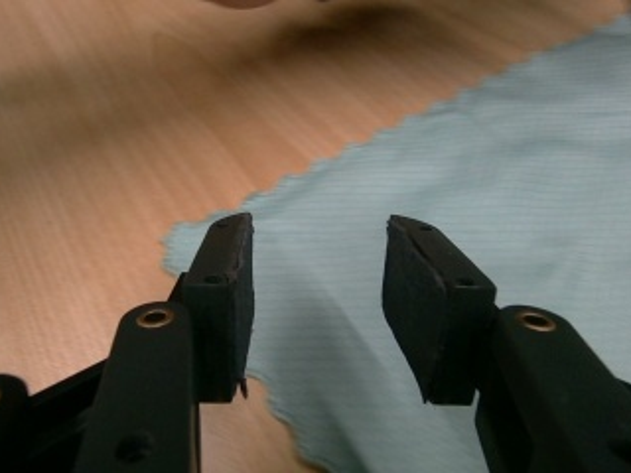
- What's the depth of point (286, 418) in this frame?
(A) 8 centimetres (B) 11 centimetres (C) 5 centimetres
- (B) 11 centimetres
- How far would I have to move to get from point (113, 424) to point (346, 111) in a straight line?
(A) 15 centimetres (B) 29 centimetres
- (A) 15 centimetres
- what depth is point (499, 77) at
(A) 29 centimetres (B) 19 centimetres (C) 12 centimetres
- (B) 19 centimetres
- what depth is point (346, 111) at
(A) 17 centimetres (B) 34 centimetres
- (A) 17 centimetres
- Which has more distance from the camera: point (113, 424) or point (373, 148)?
(A) point (113, 424) (B) point (373, 148)
- (B) point (373, 148)
- I want to know how far point (495, 393) is from the camera.
(A) 2 centimetres (B) 7 centimetres (C) 1 centimetre (D) 4 centimetres
- (B) 7 centimetres
- Camera-to-point (464, 75) range?
(A) 53 centimetres (B) 31 centimetres (C) 19 centimetres (D) 90 centimetres
- (C) 19 centimetres
- Straight-line distance, point (499, 77) to point (286, 418)?
(A) 29 centimetres (B) 16 centimetres
- (B) 16 centimetres
